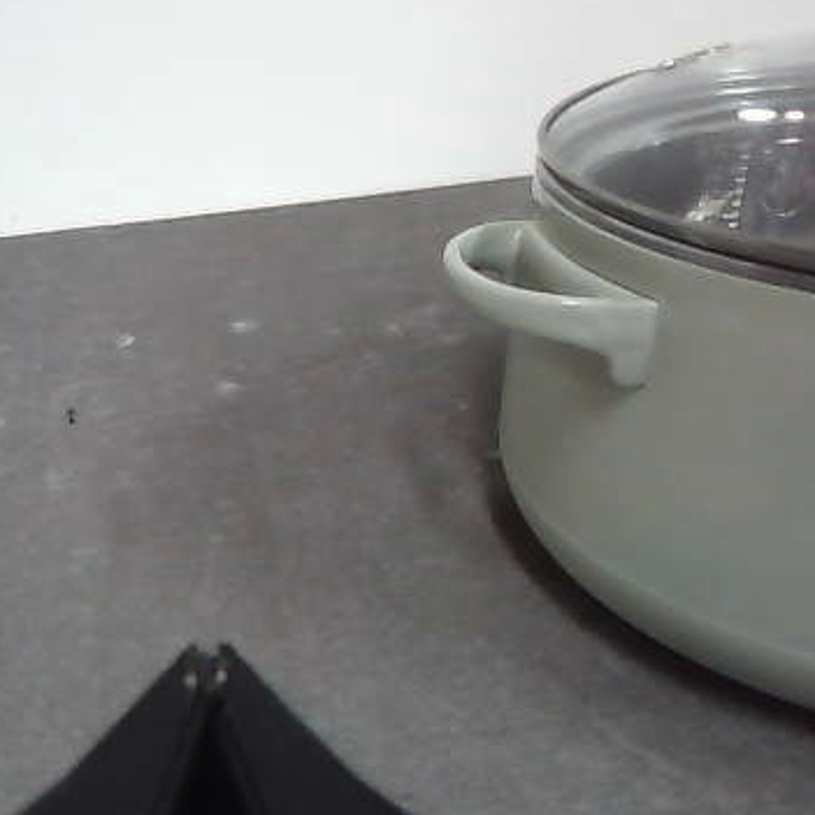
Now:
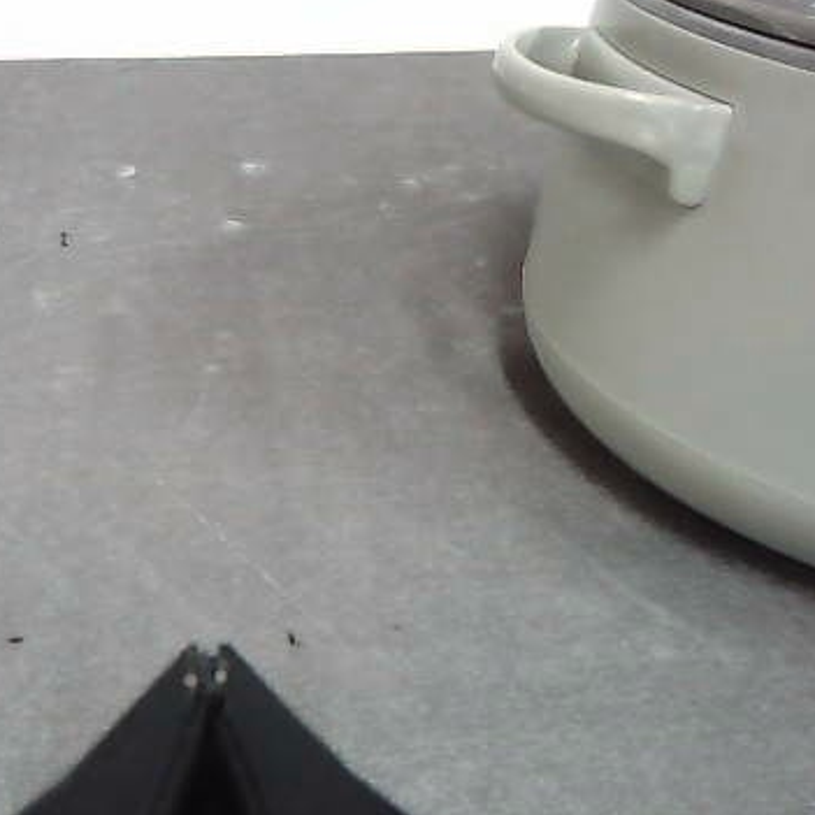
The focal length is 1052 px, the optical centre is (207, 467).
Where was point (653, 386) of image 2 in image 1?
[624, 545]
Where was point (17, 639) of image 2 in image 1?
out of view
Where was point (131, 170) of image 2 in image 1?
[130, 339]
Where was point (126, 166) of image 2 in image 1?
[125, 335]
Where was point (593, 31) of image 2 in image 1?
[532, 223]
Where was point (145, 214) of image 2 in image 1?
[145, 384]
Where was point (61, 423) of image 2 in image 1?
[79, 608]
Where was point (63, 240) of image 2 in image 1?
[70, 417]
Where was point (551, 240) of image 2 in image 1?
[518, 404]
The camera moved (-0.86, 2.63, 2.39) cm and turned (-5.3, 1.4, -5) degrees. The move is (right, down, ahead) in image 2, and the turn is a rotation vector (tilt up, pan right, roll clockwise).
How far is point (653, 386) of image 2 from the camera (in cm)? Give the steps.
Match in image 1: (624, 545)
Lens distortion: small
With the camera's turn undone = (624, 545) rotated by (5.3, -1.4, 5) degrees = (589, 482)
Disparity in y = 482 - 386 = 96 px
Pixels from centre = 482 - 467 = 15 px
Depth = (focal length * move down - pixels from centre * move ahead) / disparity = (1052 * 2.63 - 15 * 2.39) / 96 = (2766.76 - 35.85) / 96 = 2730.91 / 96 = 28.4 cm
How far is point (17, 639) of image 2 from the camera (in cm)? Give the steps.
Match in image 1: out of view, so can't triangulate
Depth by eye ~ 28.0 cm
